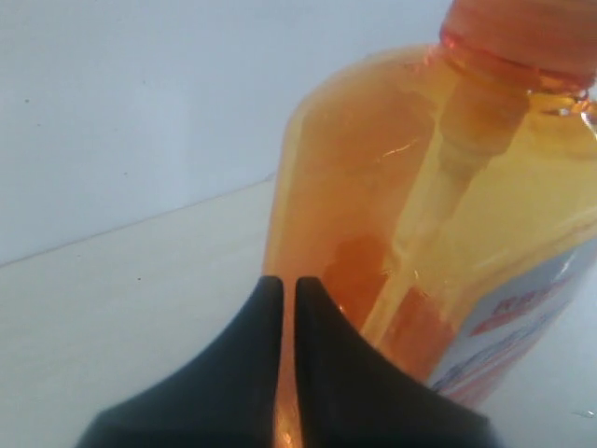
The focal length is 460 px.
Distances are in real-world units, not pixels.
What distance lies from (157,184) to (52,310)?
4.30 inches

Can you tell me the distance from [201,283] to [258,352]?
0.26 m

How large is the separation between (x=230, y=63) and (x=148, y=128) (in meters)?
0.07

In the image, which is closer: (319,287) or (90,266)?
(319,287)

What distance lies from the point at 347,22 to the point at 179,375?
0.34 meters

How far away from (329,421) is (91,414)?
0.789ft

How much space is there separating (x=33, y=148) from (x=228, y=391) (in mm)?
259

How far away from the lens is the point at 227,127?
0.35 metres

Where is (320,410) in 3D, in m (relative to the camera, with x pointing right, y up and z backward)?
(0.004, -0.033, -0.074)

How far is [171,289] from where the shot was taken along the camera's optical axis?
0.32 m

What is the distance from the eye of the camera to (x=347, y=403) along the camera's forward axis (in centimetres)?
6.1

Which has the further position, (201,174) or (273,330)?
(201,174)

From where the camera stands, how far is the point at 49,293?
313mm

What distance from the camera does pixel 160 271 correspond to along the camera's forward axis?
1.099ft

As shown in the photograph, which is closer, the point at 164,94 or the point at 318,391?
the point at 318,391

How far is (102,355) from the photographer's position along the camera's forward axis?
28.3cm

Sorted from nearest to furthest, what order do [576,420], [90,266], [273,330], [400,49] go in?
[273,330] < [576,420] < [90,266] < [400,49]

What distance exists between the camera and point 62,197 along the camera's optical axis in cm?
30.4

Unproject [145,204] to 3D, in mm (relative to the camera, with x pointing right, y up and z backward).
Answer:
(-116, -1, -353)

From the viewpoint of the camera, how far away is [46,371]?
0.27 meters

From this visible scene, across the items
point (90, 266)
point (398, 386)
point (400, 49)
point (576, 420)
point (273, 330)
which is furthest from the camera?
point (400, 49)

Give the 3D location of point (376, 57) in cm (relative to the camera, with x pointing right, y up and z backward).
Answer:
(6.9, 12.7, -40.1)

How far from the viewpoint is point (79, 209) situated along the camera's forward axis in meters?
0.32
